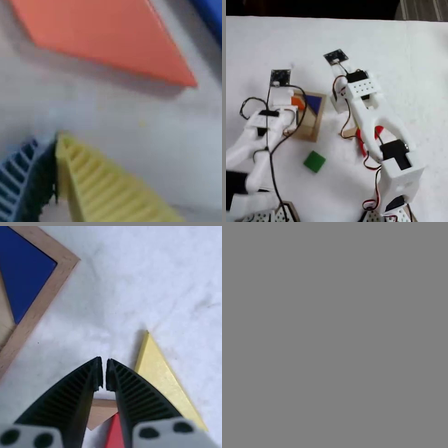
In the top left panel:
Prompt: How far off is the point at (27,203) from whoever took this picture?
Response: about 10.0 centimetres

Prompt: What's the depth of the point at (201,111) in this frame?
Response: about 13.1 centimetres

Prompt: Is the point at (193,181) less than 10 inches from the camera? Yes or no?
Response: yes

